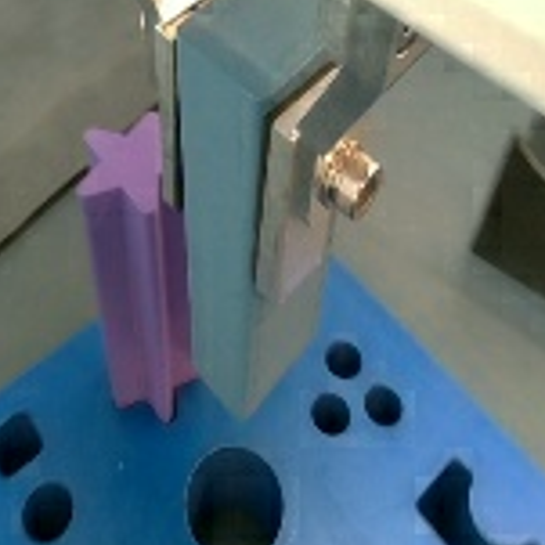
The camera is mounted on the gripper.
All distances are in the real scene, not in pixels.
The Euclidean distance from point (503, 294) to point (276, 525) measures 21 centimeters.
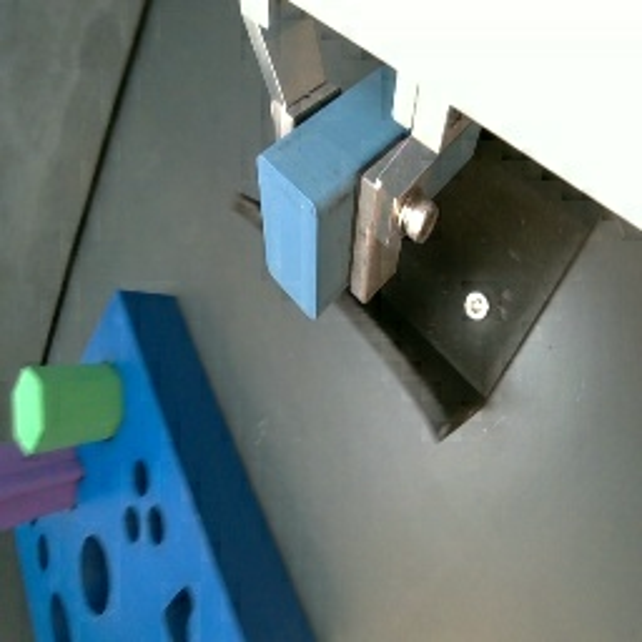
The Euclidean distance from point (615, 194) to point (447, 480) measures 16 centimeters.
